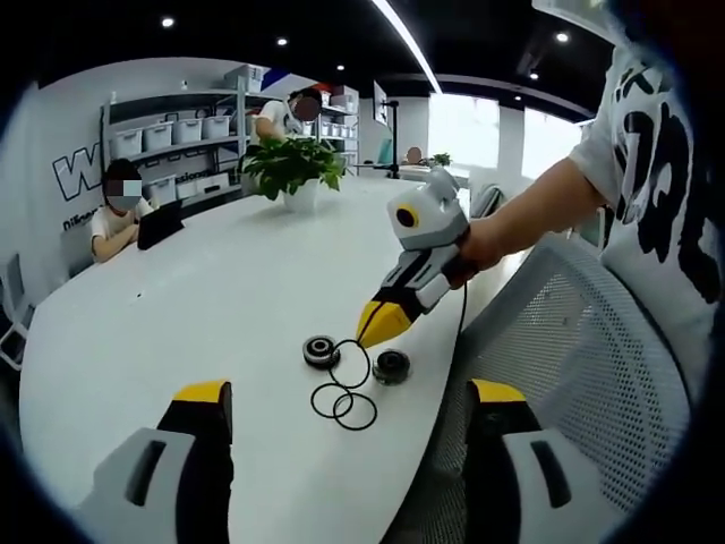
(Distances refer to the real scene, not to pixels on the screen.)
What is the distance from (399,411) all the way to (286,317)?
0.212 meters

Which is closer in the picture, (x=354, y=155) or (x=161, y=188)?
(x=161, y=188)

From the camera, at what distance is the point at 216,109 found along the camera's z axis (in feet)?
6.497

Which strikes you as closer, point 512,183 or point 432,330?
point 432,330

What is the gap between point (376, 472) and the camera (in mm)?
158

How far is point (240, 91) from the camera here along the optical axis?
1719 millimetres

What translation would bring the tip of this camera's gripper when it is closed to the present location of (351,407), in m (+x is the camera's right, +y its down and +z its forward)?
(-0.011, 0.076, 0.104)

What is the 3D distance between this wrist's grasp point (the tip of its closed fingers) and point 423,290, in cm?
11.8

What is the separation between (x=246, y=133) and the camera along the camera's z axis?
206.8cm

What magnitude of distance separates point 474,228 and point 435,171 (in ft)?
0.265

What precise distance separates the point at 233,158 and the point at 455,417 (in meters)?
3.236

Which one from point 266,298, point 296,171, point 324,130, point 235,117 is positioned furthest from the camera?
point 324,130

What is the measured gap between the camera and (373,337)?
0.686 ft

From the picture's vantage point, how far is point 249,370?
25.4 cm

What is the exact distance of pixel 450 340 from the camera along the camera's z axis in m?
0.303

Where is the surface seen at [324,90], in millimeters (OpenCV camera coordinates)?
(-638, -3432, 3416)

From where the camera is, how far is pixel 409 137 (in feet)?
15.275

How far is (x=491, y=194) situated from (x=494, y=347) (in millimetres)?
669

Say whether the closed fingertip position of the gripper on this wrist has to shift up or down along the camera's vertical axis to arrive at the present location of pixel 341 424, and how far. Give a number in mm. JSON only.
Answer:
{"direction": "down", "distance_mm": 85}

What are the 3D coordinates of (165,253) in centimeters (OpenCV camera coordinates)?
(-60.1, -7.1, 56.6)

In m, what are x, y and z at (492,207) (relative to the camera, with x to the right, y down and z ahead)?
(0.472, -0.242, 0.732)

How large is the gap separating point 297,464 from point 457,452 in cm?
14.7

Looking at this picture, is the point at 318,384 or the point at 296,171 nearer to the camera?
the point at 318,384

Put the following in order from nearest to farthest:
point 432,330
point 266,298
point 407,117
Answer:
point 432,330 < point 266,298 < point 407,117

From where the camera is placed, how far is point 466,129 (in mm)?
4085

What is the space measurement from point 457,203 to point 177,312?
0.463 metres

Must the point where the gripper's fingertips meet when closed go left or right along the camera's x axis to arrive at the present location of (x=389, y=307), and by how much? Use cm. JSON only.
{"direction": "right", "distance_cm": 2.4}
